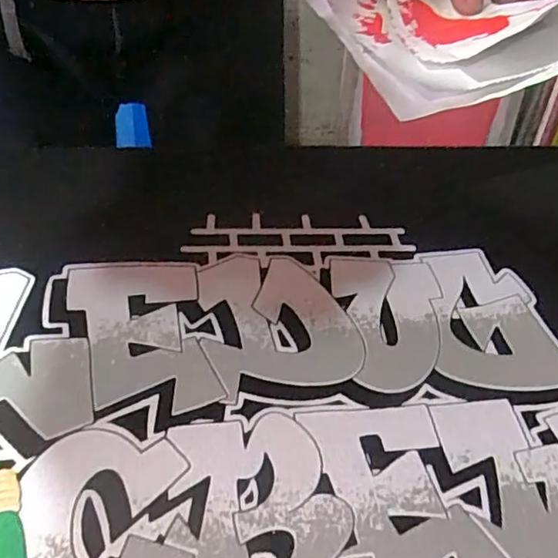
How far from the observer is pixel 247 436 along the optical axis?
0.168 metres

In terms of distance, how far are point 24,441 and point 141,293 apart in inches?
2.33

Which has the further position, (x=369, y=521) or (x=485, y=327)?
(x=485, y=327)

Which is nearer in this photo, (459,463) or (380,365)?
(459,463)

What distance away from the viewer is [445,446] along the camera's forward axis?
0.557ft

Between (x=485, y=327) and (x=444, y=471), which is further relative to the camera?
(x=485, y=327)

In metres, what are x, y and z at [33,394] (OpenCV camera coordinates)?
(-0.070, 0.033, 0.172)

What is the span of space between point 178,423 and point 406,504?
0.066m

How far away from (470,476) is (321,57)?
1583 millimetres

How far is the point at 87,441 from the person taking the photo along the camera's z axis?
0.537 ft

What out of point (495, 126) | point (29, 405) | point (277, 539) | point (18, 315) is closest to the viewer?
point (277, 539)

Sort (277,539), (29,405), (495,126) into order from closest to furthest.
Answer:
(277,539)
(29,405)
(495,126)

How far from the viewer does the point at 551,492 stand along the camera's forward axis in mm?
162

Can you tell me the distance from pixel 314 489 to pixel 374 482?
0.054ft

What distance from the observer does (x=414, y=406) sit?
0.583 ft

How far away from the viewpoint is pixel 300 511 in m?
0.154

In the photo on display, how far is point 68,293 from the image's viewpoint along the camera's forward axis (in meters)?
0.199

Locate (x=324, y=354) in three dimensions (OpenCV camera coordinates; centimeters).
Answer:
(1.5, 2.4, 19.0)

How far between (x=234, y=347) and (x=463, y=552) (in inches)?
3.36

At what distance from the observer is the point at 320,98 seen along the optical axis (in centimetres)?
163.5

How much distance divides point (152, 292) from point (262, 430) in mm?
63

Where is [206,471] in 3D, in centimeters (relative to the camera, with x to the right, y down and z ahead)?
(-1.9, 5.1, 16.0)

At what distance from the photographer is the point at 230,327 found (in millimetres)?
195
